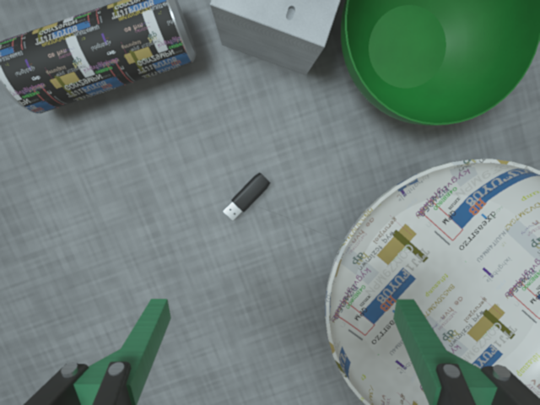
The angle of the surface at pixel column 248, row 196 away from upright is 89°.
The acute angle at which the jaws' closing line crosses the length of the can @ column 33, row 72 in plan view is 18°.
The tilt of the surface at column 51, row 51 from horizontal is 2°.
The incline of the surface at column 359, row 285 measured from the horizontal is 1°.
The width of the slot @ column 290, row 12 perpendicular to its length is 0.2 inches.
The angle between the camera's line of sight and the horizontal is 82°.
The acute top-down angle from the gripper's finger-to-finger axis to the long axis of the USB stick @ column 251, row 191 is 45°.
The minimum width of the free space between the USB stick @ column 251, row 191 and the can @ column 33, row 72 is 4.0 inches.
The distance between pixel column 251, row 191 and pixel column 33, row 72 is 6.9 inches.
